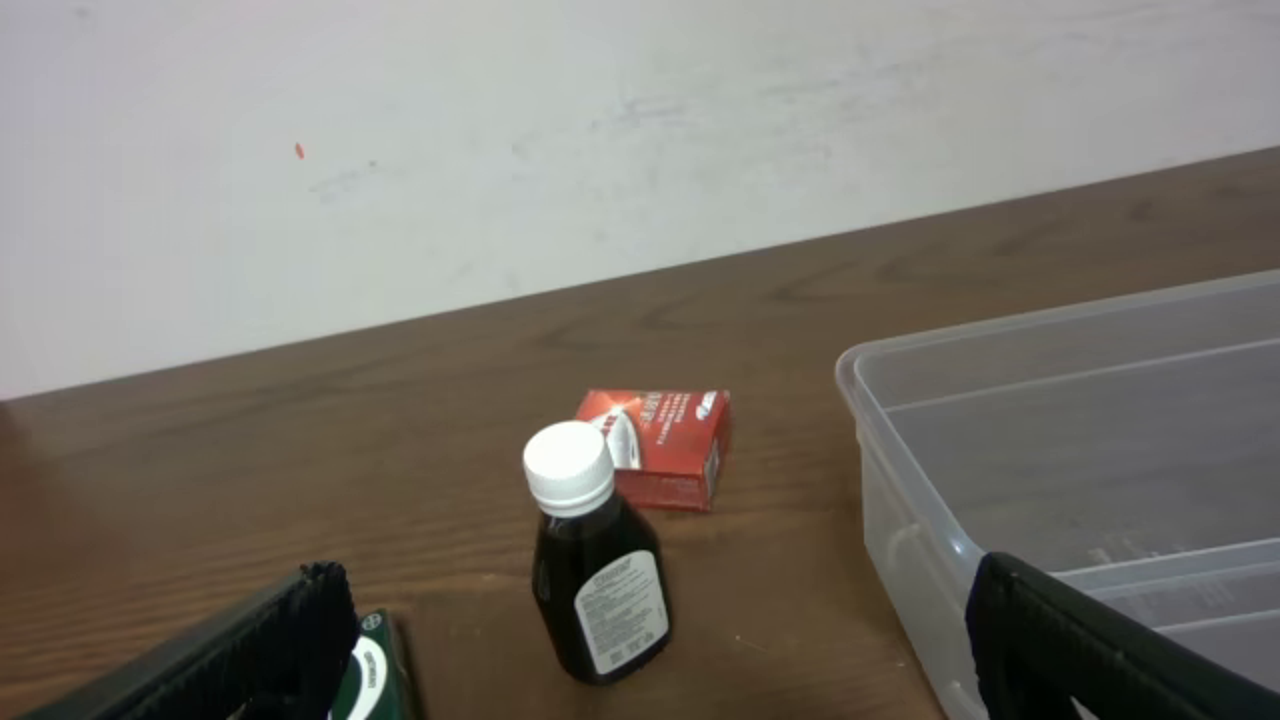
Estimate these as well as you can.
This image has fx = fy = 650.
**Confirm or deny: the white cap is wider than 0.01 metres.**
yes

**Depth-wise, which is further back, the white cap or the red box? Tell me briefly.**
Looks like the red box.

